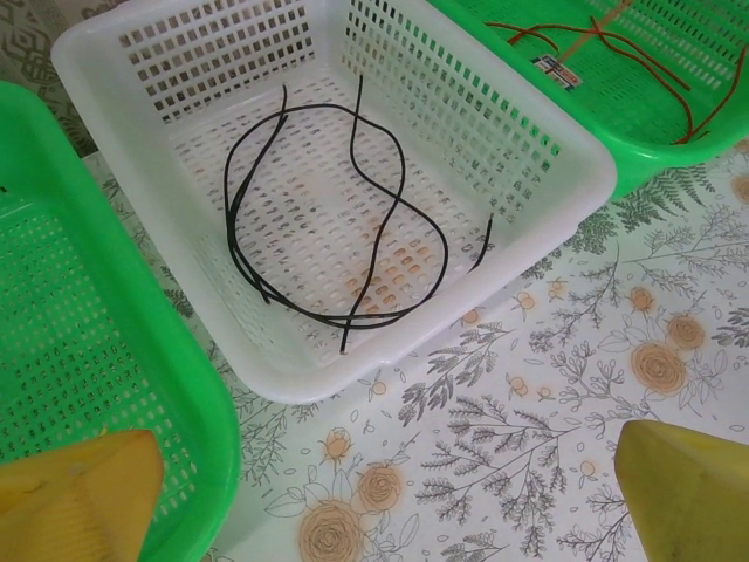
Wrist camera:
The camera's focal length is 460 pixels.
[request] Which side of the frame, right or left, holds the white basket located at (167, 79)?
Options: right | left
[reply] left
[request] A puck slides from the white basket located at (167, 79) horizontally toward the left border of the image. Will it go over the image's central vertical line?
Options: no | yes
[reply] no
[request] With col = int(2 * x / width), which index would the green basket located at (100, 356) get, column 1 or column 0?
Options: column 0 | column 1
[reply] column 0
